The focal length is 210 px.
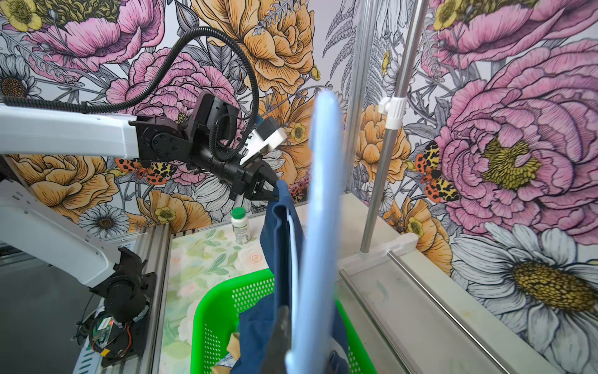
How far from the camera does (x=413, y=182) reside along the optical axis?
631 mm

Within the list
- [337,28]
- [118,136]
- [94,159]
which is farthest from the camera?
[337,28]

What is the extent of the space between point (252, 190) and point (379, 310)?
393 millimetres

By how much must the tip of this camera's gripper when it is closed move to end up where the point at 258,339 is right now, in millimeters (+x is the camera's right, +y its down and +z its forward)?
(-54, 154, 225)

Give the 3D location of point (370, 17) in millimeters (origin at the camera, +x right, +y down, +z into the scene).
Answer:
(233, -505, 636)

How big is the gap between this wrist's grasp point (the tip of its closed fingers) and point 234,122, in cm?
35.4

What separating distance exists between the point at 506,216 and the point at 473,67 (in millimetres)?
301

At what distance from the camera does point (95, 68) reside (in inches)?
19.27

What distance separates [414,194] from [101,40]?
2.891 ft

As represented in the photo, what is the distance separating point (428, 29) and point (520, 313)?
63.6 centimetres

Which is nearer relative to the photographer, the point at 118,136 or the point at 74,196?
the point at 118,136

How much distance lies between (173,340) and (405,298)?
53.6cm

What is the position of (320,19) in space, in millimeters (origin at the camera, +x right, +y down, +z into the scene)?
(80, -479, 611)

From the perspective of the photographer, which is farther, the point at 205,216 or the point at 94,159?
the point at 205,216

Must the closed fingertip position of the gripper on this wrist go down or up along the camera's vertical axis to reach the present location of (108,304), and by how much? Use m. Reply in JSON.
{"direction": "down", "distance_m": 0.138}

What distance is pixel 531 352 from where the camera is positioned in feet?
1.384

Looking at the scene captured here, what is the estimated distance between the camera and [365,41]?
668 mm

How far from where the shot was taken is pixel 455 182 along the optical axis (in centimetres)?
51.9

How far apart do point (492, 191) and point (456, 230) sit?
0.128 m

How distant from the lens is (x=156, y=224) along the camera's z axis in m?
0.721

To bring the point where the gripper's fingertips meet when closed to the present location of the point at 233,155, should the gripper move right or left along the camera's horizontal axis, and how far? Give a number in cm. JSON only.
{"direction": "left", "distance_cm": 11.1}

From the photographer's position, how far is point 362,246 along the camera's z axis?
55.5 centimetres

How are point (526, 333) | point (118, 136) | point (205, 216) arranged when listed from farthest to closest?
point (205, 216), point (526, 333), point (118, 136)

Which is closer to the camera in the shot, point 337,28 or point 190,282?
point 190,282

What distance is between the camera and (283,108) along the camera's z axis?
2.278ft

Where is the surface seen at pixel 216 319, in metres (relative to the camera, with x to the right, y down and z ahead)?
(-0.153, 0.231, 0.417)

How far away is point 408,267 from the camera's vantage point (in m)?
0.561
